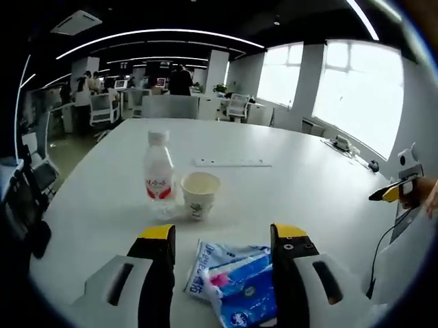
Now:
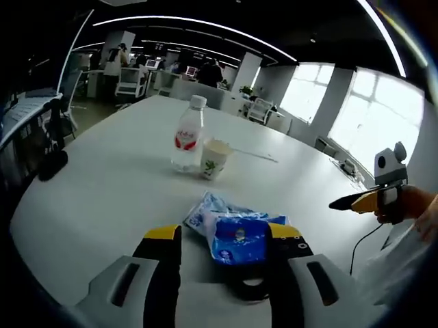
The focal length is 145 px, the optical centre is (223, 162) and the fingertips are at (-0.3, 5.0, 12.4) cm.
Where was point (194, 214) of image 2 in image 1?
[193, 279]
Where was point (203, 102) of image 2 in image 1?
[165, 137]
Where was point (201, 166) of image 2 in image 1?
[187, 208]
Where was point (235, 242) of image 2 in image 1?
[247, 302]
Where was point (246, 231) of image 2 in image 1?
[258, 286]
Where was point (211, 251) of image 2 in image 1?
[221, 318]
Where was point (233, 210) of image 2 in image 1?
[236, 256]
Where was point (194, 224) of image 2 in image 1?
[196, 291]
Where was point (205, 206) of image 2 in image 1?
[203, 264]
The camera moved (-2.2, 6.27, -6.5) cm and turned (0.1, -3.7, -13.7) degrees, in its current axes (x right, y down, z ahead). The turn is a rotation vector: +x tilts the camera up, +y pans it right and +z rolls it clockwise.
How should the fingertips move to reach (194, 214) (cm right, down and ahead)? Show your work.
Match in image 1: (193, 279)
Lens distortion: too large to triangulate
Estimated depth ≈ 21.2 cm
Right of the camera ≈ -4.4 cm
Down from the camera ≈ 8.1 cm
Offset = (right, down, depth) − fingertips = (-4.4, 8.1, 21.2) − (-0.3, 5.0, 12.4) = (-4.1, 3.1, 8.8) cm
If I closed now, would that point be between the fingertips? no
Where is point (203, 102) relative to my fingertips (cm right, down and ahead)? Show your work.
Match in image 1: (165, 137)
Lens distortion: too large to triangulate
Estimated depth ≈ 26.0 cm
Right of the camera ≈ -3.8 cm
Down from the camera ≈ -11.4 cm
Offset = (right, down, depth) − fingertips = (-3.8, -11.4, 26.0) − (-0.3, 5.0, 12.4) = (-3.5, -16.4, 13.6) cm
If I closed now, would that point be between the fingertips? no
